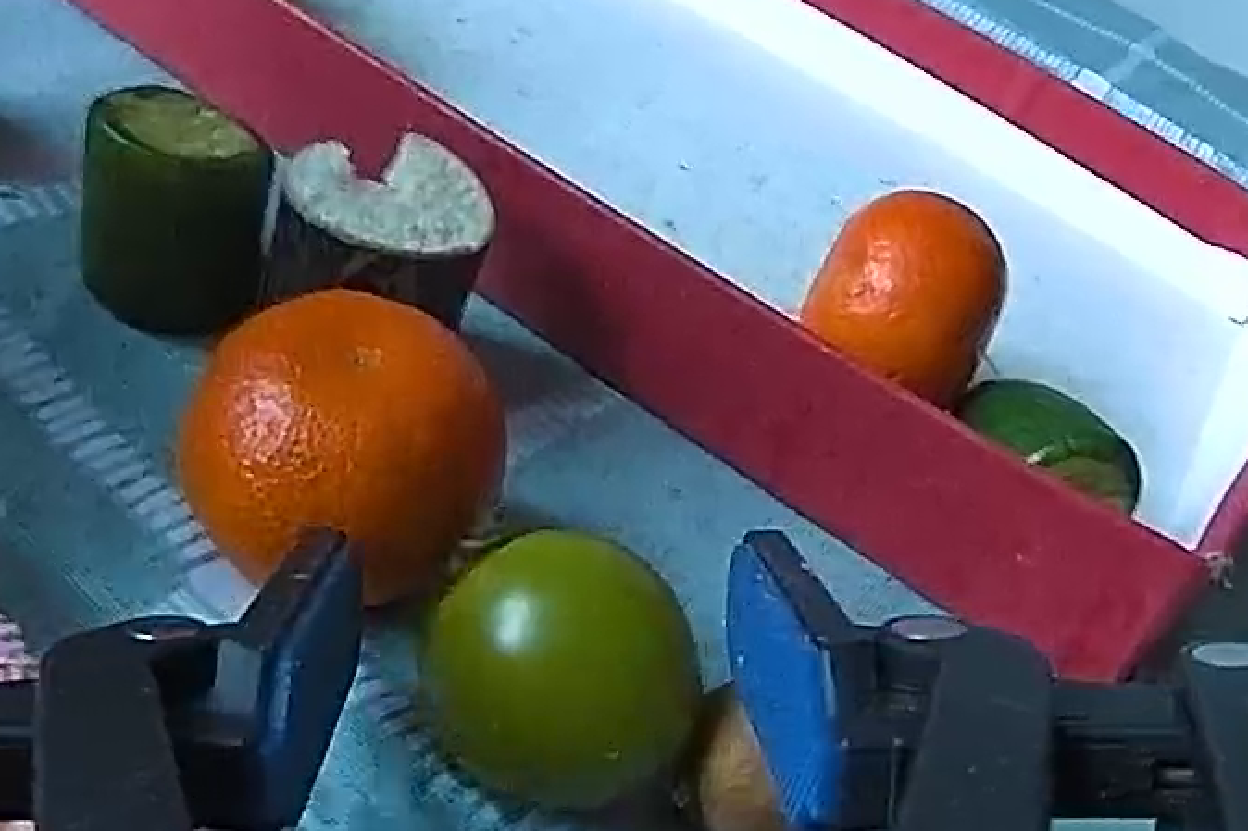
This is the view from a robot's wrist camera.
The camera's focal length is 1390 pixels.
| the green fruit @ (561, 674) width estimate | 33 mm. |
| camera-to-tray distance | 366 mm. |
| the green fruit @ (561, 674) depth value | 154 mm. |
